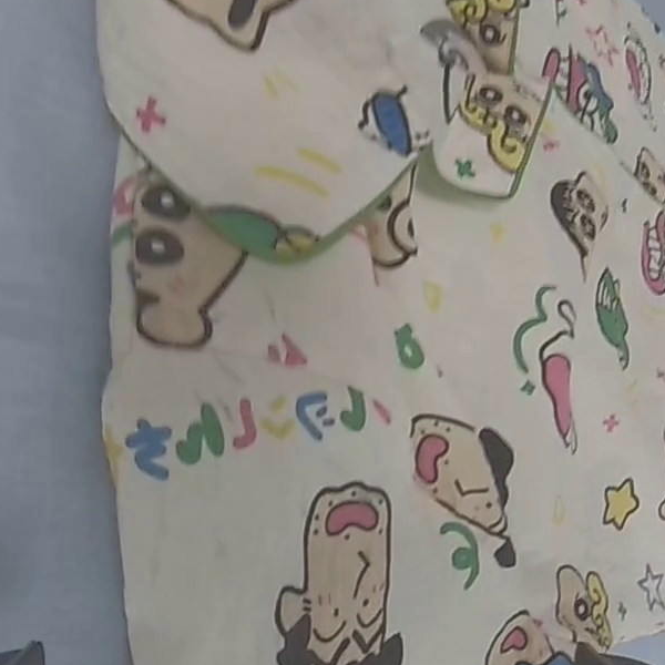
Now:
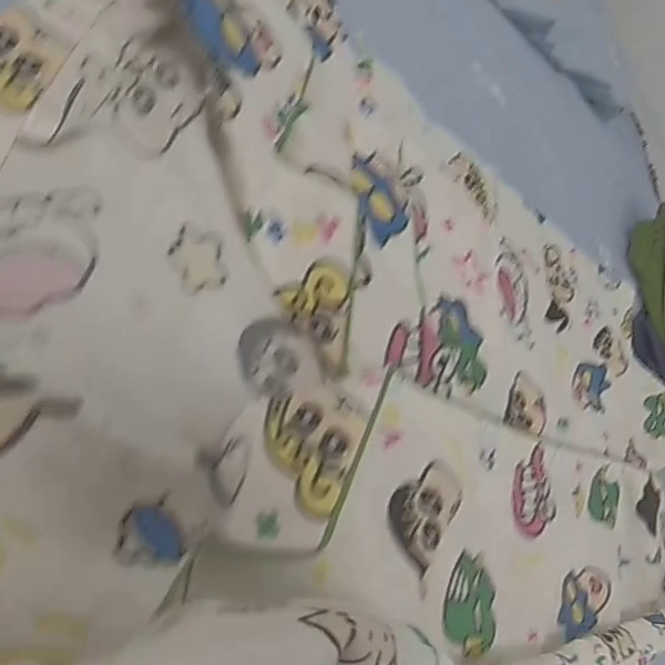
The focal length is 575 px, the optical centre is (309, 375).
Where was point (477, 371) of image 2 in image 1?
[609, 130]
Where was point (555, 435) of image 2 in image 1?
out of view
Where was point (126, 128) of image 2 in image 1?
out of view
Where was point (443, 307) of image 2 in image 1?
[581, 63]
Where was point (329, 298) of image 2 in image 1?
[498, 6]
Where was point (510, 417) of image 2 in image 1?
[639, 178]
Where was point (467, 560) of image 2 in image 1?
[609, 278]
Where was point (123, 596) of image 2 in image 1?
[367, 160]
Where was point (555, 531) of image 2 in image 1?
out of view
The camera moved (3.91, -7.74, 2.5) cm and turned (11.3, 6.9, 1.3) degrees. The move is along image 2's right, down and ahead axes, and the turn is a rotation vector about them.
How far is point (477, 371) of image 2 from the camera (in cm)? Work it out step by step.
Match in image 1: (609, 130)
Lens distortion: too large to triangulate
Depth by eye ≈ 29.5 cm
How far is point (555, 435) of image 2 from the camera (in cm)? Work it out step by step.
Match in image 1: out of view, so can't triangulate
Depth by eye ≈ 34.4 cm
